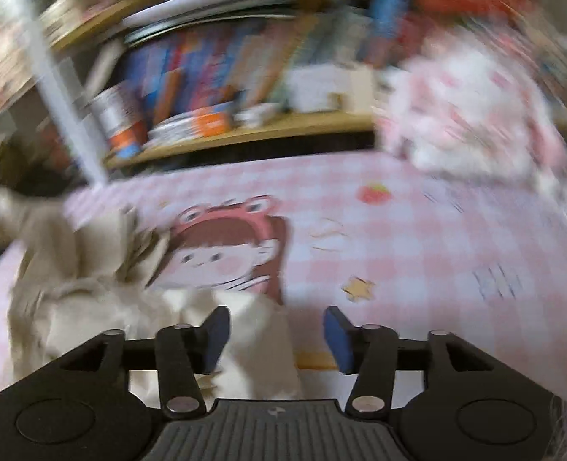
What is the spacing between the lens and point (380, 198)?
0.345 metres

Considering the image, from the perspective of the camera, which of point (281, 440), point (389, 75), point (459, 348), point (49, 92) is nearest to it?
point (281, 440)

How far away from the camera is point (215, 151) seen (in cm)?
54.4

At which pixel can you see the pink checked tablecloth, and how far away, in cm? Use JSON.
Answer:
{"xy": [433, 252], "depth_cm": 26.8}

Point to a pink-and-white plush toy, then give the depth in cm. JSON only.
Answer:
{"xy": [467, 104], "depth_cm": 28.3}

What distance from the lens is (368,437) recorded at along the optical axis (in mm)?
46

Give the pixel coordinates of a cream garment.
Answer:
(87, 294)

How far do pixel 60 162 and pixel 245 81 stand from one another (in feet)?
1.924

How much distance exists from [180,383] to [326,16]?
50.5 cm

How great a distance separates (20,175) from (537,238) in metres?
0.932

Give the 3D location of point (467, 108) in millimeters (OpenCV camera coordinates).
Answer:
(202, -134, 285)

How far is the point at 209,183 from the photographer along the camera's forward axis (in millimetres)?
461

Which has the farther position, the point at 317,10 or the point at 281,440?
the point at 317,10

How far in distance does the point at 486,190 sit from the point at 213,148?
17.44 inches

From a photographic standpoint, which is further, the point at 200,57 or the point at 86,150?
the point at 86,150

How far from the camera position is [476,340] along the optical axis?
19.3cm

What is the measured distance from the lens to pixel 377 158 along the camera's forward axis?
0.409 metres

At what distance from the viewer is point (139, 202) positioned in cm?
47.7

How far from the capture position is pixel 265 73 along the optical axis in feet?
1.579

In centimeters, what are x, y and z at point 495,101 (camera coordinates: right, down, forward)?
(22.9, -14.0, 26.4)
